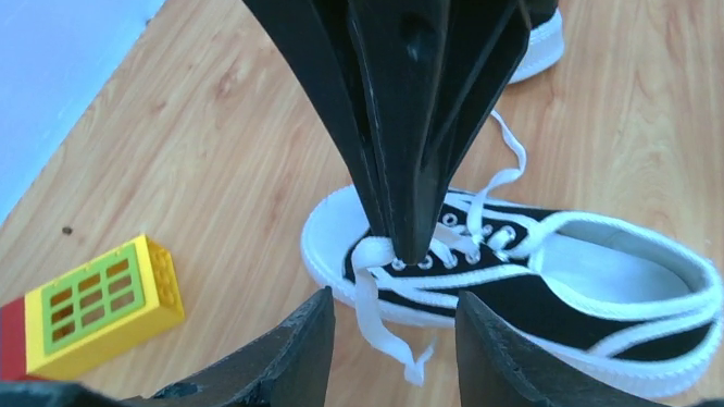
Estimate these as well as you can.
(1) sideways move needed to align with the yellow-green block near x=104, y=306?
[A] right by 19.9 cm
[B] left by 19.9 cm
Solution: [B] left by 19.9 cm
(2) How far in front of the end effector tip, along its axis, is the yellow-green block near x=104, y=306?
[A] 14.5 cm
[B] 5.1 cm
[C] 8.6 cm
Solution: [C] 8.6 cm
